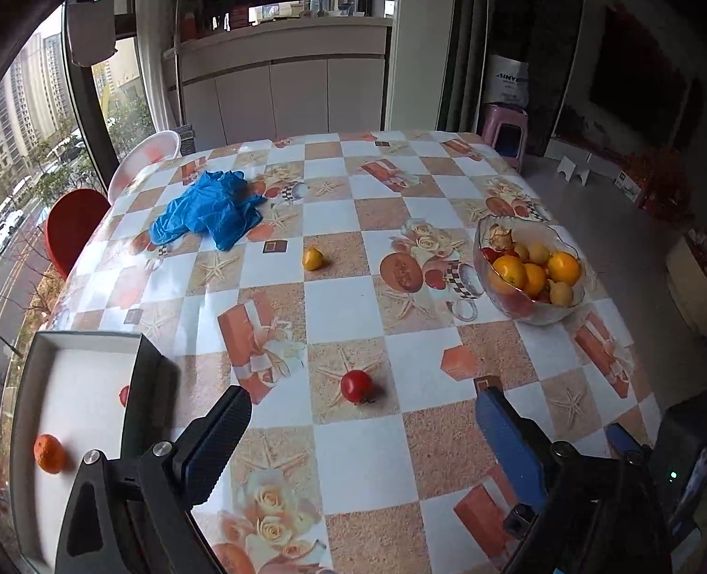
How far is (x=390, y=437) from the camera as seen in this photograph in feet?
0.585

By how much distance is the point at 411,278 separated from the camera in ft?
0.890

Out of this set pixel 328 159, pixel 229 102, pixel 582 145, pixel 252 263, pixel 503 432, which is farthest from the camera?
pixel 582 145

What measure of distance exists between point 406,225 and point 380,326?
0.141 metres

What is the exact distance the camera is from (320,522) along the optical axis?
0.139 metres

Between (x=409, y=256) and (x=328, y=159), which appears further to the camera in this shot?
(x=328, y=159)

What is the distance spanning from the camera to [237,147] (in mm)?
482

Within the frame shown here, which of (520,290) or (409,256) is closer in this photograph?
(520,290)

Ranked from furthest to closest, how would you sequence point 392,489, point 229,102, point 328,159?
point 229,102 > point 328,159 > point 392,489

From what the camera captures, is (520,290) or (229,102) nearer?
(520,290)

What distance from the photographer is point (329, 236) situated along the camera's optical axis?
0.308 metres

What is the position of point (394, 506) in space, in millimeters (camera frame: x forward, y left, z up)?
(146, -26, -143)

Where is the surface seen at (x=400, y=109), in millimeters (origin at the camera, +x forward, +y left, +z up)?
(1247, -227, 909)

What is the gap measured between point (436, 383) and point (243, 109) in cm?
157.5

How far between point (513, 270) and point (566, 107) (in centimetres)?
251.0

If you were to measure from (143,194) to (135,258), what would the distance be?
0.613 ft

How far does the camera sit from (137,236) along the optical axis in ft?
1.057

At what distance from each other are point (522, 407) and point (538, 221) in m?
0.273

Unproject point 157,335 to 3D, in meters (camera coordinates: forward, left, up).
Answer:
(0.226, 0.188, -0.043)

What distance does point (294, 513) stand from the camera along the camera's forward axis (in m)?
0.142

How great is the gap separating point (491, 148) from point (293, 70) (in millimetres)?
1158

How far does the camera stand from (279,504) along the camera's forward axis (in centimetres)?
14.5

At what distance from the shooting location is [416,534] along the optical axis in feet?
0.432
